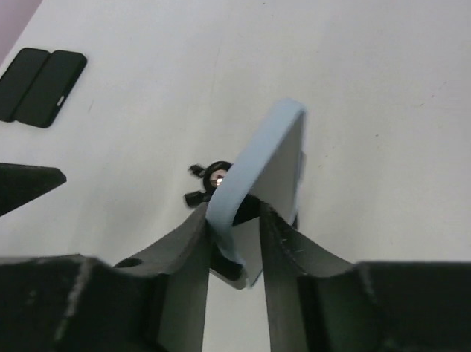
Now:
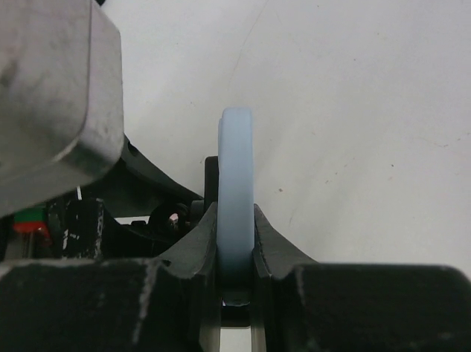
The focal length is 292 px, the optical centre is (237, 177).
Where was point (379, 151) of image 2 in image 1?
[361, 126]
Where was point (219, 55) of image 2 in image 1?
[196, 81]
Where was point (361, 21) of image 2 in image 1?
[314, 17]
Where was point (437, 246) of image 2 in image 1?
[439, 198]
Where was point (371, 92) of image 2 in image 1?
[340, 75]
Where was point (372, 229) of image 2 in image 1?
[374, 198]
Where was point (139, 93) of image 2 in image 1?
[133, 132]
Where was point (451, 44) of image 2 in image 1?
[401, 14]
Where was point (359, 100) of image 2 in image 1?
[330, 86]
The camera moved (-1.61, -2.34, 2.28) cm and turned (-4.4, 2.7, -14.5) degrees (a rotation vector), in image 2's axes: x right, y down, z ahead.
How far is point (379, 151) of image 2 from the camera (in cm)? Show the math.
Match in image 1: (361, 126)
Lens distortion: small
Without the rotation = (361, 126) rotated by (4.4, -2.7, 14.5) degrees = (358, 135)
Disparity in x = 358 - 379 = -21 px
Pixels from centre = 358 - 237 = 121 px
Depth = (focal length · move right - pixels from centre · move ahead) / disparity = (292 · (-1.61) - 121 · 2.28) / (-21) = (-470.12 - 275.88) / (-21) = -746 / (-21) = 35.5 cm
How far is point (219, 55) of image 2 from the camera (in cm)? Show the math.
Match in image 1: (196, 81)
Lens distortion: small
Without the rotation = (196, 81) rotated by (4.4, -2.7, 14.5) degrees = (210, 46)
Disparity in x = 210 - 219 = -9 px, too small to triangulate
Depth by eye ≈ 41.5 cm
